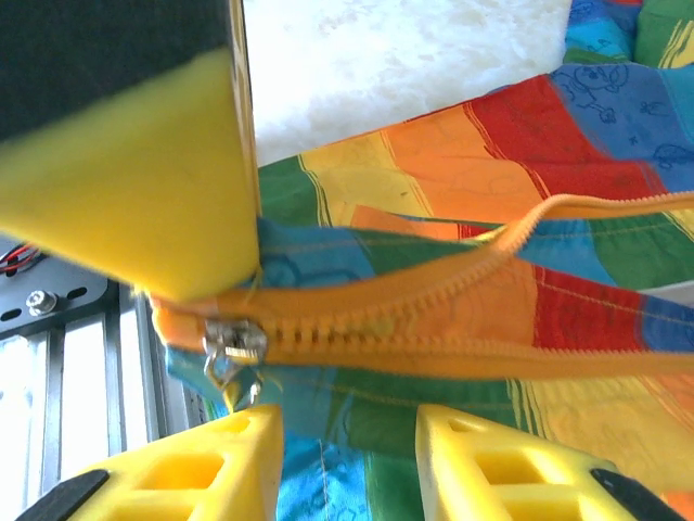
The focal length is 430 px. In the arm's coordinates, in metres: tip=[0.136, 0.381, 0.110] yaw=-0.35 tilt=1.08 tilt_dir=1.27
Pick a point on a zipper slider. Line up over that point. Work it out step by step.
Zipper slider: pixel (233, 345)
Where the gripper would land: (370, 489)
Error right in the image ≈ -0.020 m
Error up in the image ≈ 0.009 m
Image right, in the arm's axes = (cos(yaw), sin(yaw)) = (cos(-0.35), sin(-0.35)) = (0.939, -0.343)
Image up, in the arm's axes = (-sin(yaw), cos(yaw)) = (0.343, 0.939)
Move = error right · image right + error up · image up = -0.020 · (0.939, -0.343) + 0.009 · (0.343, 0.939) = (-0.016, 0.015) m
New position = tip + move = (0.136, 0.381) + (-0.016, 0.015) = (0.120, 0.396) m
Length of the move = √((-0.016)² + 0.015²) = 0.022 m
Already lined up (within 0.02 m)? 0.022 ≥ 0.02, so no
